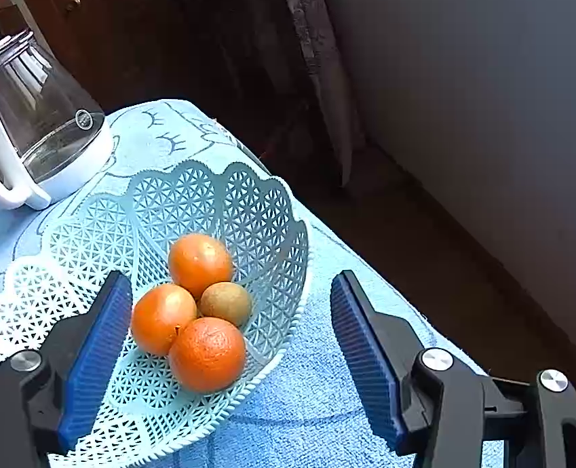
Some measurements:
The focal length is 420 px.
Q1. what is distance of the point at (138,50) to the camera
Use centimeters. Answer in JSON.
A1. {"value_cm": 175.2}

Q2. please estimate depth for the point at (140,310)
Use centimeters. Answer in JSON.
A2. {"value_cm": 21.7}

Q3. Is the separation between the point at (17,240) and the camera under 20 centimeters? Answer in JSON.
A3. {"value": false}

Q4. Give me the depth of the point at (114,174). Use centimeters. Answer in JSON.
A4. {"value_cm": 41.5}

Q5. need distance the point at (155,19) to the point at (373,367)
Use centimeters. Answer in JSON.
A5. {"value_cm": 200.3}

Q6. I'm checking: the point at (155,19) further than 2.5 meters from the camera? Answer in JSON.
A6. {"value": false}

